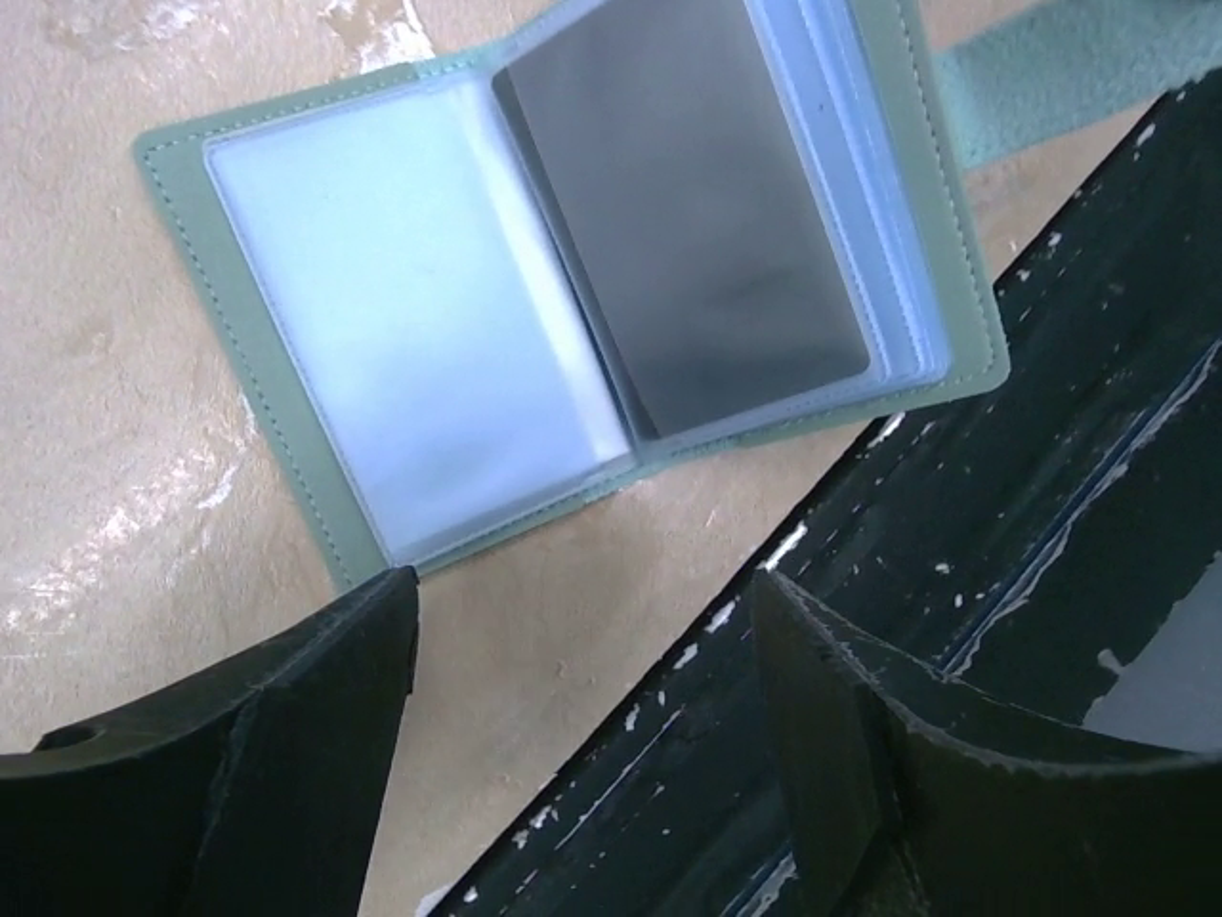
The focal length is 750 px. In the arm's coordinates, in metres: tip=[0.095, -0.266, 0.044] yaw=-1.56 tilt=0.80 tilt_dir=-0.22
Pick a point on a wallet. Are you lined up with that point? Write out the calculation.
Wallet: pixel (516, 276)
Spot straight below the gripper: (556, 556)
Offset right in the image ≈ -0.009 m
Offset up in the image ≈ 0.065 m
Image right, in the arm's axes = (cos(yaw), sin(yaw)) = (cos(-1.56), sin(-1.56)) = (0.011, -1.000)
Image up, in the arm's axes = (-sin(yaw), cos(yaw)) = (1.000, 0.011)
Move = offset right × image right + offset up × image up = -0.009 × (0.011, -1.000) + 0.065 × (1.000, 0.011) = (0.065, 0.010) m
Goal = tip + move = (0.095, -0.266) + (0.065, 0.010) = (0.160, -0.256) m
Distance to move = √(0.065² + 0.010²) = 0.066 m
Lined up (within 0.02 m)? 0.066 ≥ 0.02, so no
